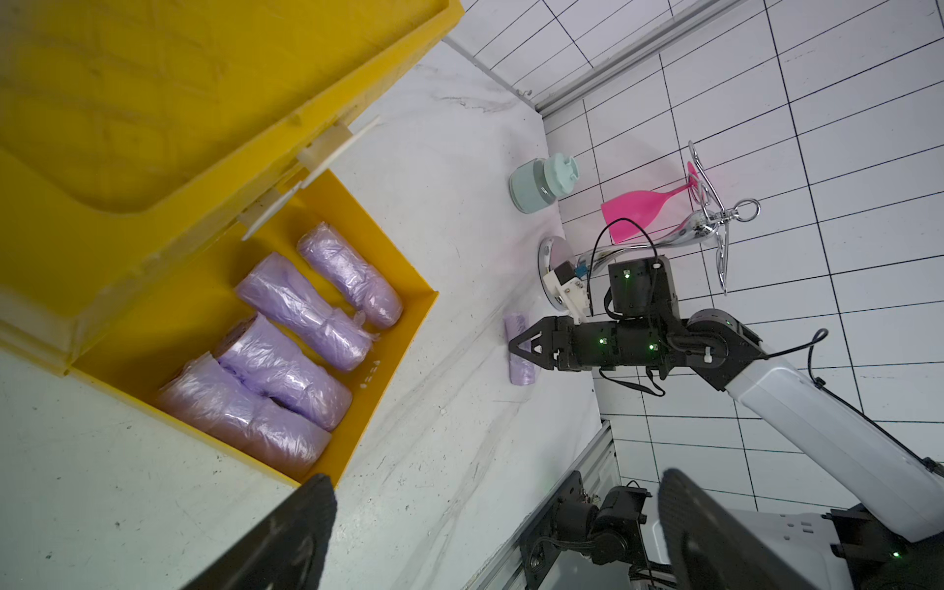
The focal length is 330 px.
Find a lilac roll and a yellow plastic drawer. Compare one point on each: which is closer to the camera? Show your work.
Lilac roll: at (336, 261), depth ~ 29.5 cm
Yellow plastic drawer: at (165, 103), depth ~ 7.0 cm
Compare the depths: 7.0 < 29.5
Answer: yellow plastic drawer
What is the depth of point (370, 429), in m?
0.323
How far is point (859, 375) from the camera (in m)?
0.519
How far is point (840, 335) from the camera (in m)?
0.530
